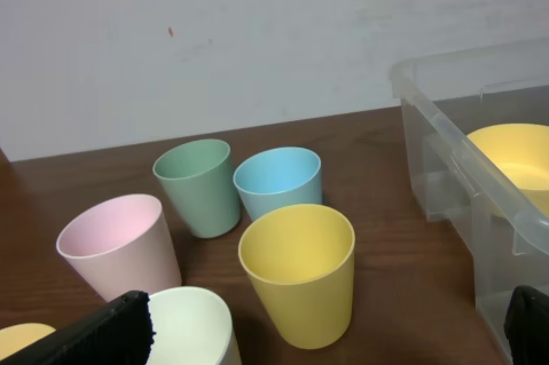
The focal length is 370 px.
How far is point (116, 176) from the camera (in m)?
0.533
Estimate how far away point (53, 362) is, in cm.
6.6
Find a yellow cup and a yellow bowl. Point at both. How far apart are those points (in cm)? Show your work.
Yellow cup: at (297, 244), depth ~ 28.5 cm
Yellow bowl: at (543, 157), depth ~ 36.6 cm
Difference across the image ~ 24.9 cm
Depth difference = 36.6 - 28.5 = 8.1 cm
Distance = sqrt(difference across the image**2 + depth difference**2) = sqrt(24.9**2 + 8.1**2) = 26.2 cm
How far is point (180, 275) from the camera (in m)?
0.337
